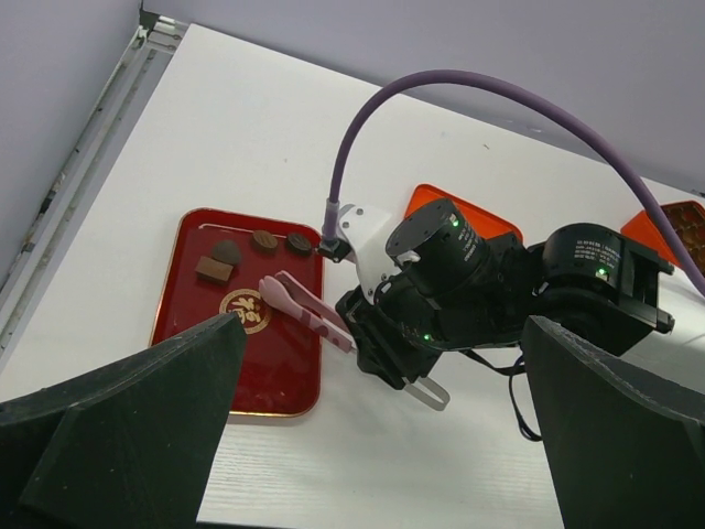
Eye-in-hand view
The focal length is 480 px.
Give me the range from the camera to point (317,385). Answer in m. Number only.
0.507
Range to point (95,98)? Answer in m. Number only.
0.678
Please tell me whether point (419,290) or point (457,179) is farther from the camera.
point (457,179)
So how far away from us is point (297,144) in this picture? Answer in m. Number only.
0.708
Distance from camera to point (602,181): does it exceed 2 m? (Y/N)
N
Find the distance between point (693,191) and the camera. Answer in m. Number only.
1.009
